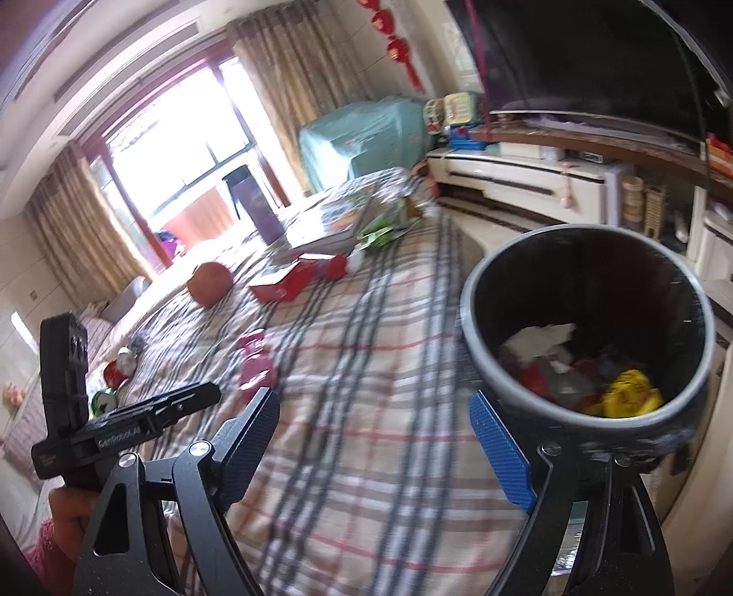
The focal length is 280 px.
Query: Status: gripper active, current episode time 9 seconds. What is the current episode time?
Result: The current episode time is 9 seconds.
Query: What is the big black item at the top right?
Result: It is a large flat-screen television.
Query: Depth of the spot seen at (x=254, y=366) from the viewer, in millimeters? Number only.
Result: 251
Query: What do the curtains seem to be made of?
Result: Woven fabric
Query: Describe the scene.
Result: A living room is seen from behind a black gripper, with a plaid cloth covering a surface that holds various items. A dark bin with rubbish inside stands on the right, below a large TV. Bright light comes through a window framed by patterned curtains.
